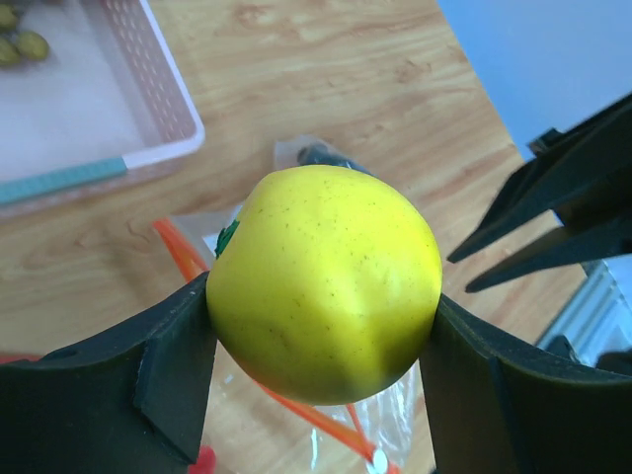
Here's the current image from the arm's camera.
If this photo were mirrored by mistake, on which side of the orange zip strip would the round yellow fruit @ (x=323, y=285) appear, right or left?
Left
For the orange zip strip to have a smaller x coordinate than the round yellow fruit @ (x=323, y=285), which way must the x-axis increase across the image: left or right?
Right
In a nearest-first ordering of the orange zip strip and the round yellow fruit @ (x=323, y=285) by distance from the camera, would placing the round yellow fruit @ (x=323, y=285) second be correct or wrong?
Wrong
